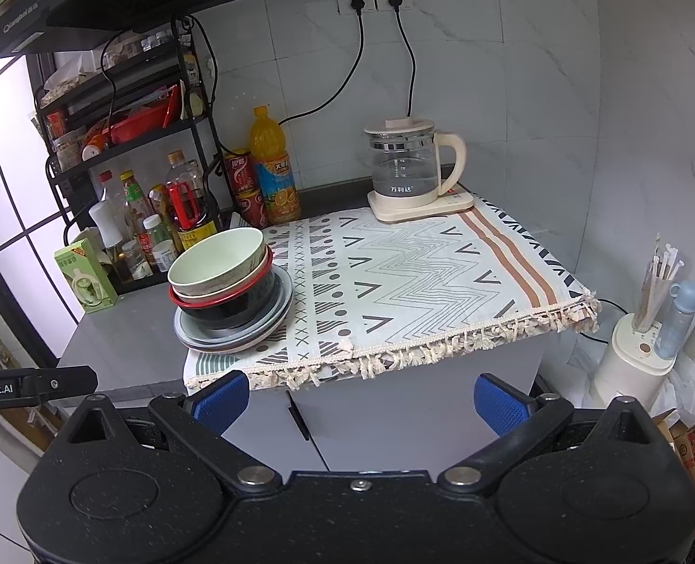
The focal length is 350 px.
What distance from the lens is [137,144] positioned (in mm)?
542

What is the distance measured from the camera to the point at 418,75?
2.342ft

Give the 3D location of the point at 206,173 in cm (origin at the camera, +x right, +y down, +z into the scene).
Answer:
(-26.8, -20.6, 60.5)

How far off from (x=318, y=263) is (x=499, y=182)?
24.00 inches

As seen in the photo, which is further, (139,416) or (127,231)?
(127,231)

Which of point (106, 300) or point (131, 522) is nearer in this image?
point (131, 522)

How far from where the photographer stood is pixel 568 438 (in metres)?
0.073

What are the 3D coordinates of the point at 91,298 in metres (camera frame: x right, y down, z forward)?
(-0.569, 0.032, 0.626)

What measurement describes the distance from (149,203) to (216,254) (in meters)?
0.303

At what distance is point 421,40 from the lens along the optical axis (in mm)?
663

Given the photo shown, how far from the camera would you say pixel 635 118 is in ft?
2.168

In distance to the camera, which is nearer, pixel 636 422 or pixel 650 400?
pixel 636 422

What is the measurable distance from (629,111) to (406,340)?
95.4 cm

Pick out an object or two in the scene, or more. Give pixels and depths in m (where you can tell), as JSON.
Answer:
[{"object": "glass kettle", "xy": [409, 163]}, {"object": "fringed patterned cloth", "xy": [421, 271], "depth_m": 0.559}]

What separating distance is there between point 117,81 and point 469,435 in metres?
1.099

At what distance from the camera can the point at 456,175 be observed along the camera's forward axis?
690mm

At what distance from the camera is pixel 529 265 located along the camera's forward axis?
52.9cm

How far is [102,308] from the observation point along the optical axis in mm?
647
